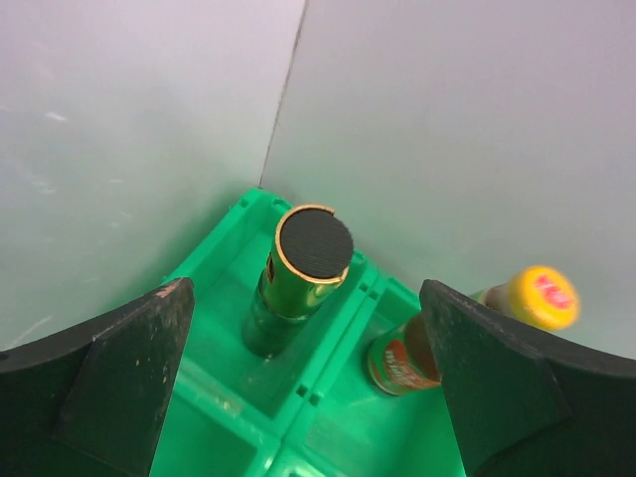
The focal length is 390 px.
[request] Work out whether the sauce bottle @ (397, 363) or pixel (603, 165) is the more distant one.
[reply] The sauce bottle @ (397, 363)
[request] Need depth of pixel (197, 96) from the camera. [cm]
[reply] 19.8 cm
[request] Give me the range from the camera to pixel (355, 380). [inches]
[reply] 13.3 in
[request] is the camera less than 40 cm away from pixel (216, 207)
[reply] Yep
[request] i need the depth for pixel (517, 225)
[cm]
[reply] 27.4 cm
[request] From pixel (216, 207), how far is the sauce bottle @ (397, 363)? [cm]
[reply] 18.8 cm
